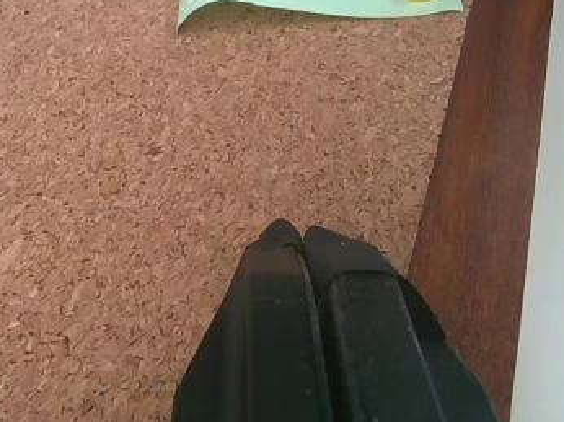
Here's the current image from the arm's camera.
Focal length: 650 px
Operator: what depth is pixel x=26, y=93 at
Tell me briefly.
Robot: From the viewpoint of this photo, pixel x=26, y=93 is 145 mm away.
Operator: does the camera sit more than 87 mm from pixel x=111, y=194
Robot: Yes.
Operator: Give me the range from the camera to pixel x=263, y=298. Tell me briefly.
Robot: From the lens, pixel x=263, y=298 is about 76 mm away.
Operator: How far from the camera would you say pixel x=82, y=31 is? Tell me briefly.
Robot: Pixel x=82, y=31 has a depth from the camera of 159 mm.
Operator: depth of pixel x=436, y=183
Tell me briefly.
Robot: From the lens, pixel x=436, y=183 is about 118 mm away.
Operator: What depth would a depth sensor at the camera report for pixel x=455, y=140? Tell me briefly.
Robot: The camera is separated from pixel x=455, y=140 by 124 mm.
Operator: Find the distance between pixel x=224, y=189 and the camera. Tell me briefly.
Robot: In camera coordinates, pixel x=224, y=189 has a depth of 122 mm.
Operator: How far apart are pixel x=263, y=298 and pixel x=111, y=194 in real space, point to point? Tell me briefly.
Robot: The estimated distance from pixel x=111, y=194 to pixel x=263, y=298 is 58 mm.
